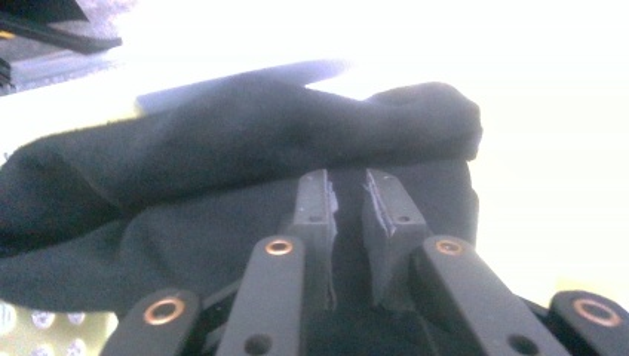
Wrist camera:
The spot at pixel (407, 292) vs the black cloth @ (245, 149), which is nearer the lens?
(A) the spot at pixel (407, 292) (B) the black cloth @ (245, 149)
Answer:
(A) the spot at pixel (407, 292)
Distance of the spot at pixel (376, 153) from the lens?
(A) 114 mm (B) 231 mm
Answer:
(A) 114 mm
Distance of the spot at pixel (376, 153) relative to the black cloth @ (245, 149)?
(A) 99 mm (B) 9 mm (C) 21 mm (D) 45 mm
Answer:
(D) 45 mm
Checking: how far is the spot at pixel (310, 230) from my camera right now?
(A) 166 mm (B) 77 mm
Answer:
(B) 77 mm
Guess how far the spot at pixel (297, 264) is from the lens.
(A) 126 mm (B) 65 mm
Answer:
(B) 65 mm
